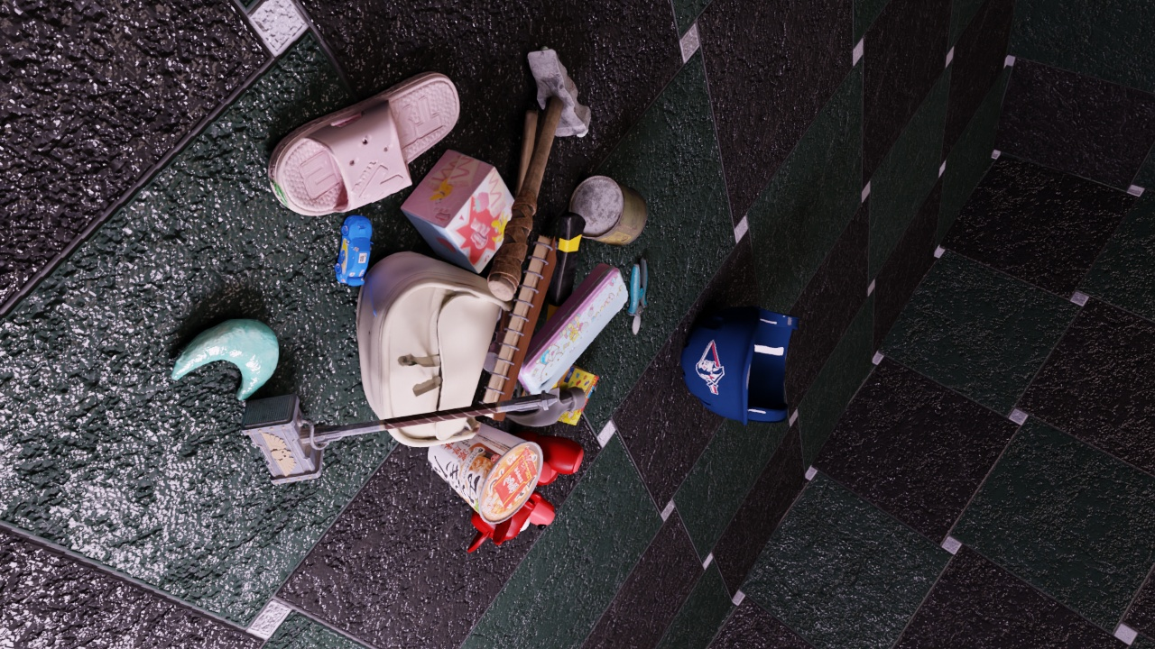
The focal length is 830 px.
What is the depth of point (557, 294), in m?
1.161
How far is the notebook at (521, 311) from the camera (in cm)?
102.3
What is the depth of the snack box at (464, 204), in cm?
95.7
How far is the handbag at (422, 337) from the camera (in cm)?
95.8
